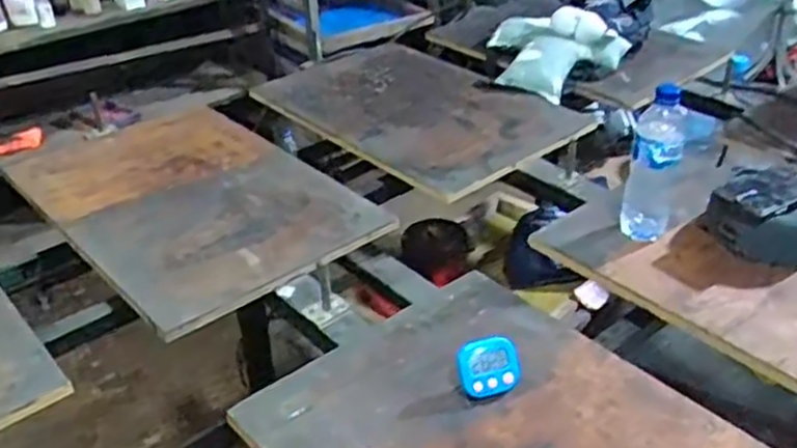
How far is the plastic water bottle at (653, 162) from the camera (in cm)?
109.3
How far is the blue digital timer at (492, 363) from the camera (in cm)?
85.1
